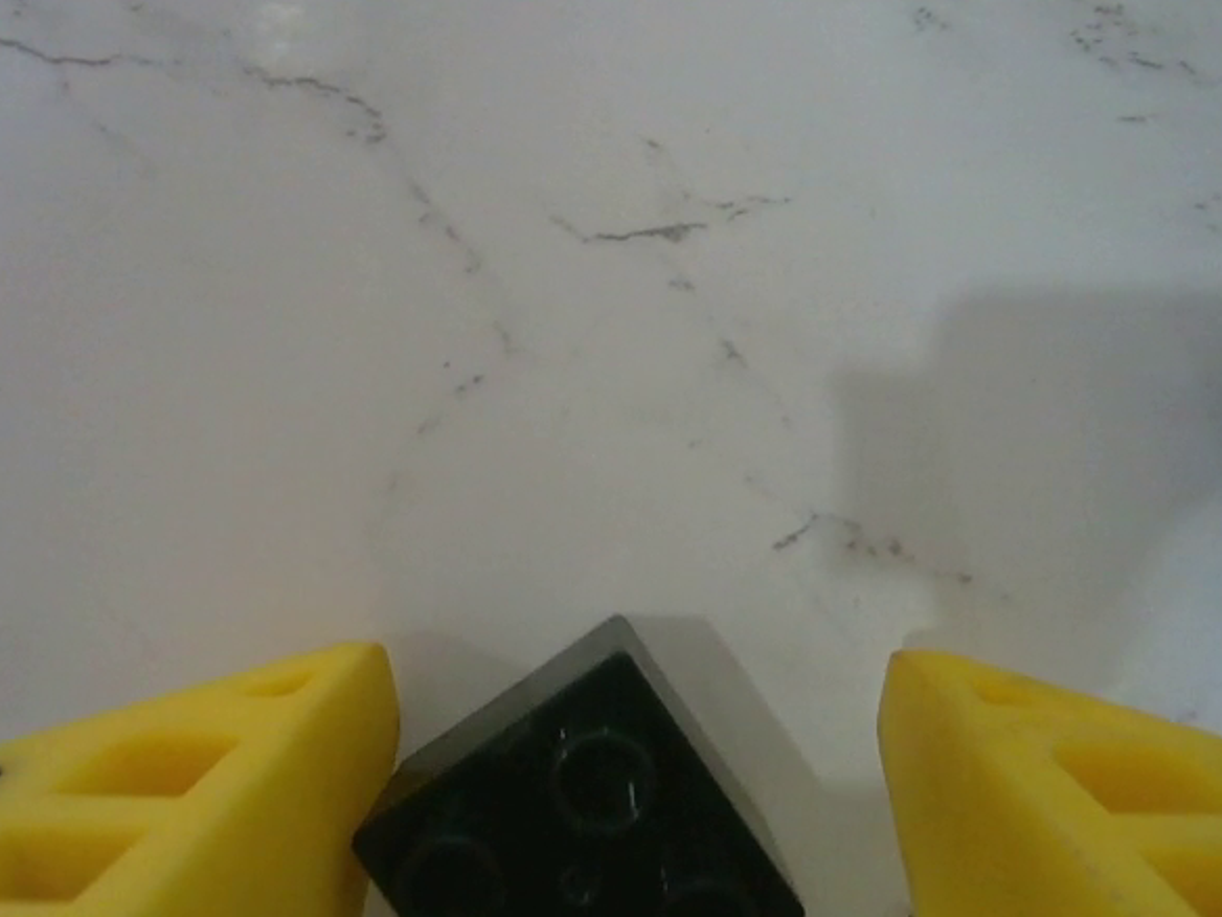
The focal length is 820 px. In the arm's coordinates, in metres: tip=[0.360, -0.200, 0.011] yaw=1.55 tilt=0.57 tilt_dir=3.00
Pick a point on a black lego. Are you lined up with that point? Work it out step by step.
Black lego: pixel (580, 804)
Where the gripper would land: (639, 689)
Offset right in the image ≈ -0.007 m
Offset up in the image ≈ -0.006 m
Image right, in the arm's axes = (cos(yaw), sin(yaw)) = (cos(1.55), sin(1.55)) = (0.021, 1.000)
Image up, in the arm's axes = (-sin(yaw), cos(yaw)) = (-1.000, 0.021)
Move = offset right * image right + offset up * image up = -0.007 * (0.021, 1.000) + (-0.006) * (-1.000, 0.021) = (0.006, -0.007) m
New position = tip + move = (0.360, -0.200) + (0.006, -0.007) = (0.366, -0.207) m
Distance to move = sqrt(0.006^2 + (-0.007)^2) = 0.009 m
Lined up (within 0.02 m)? 0.009 < 0.02, so yes
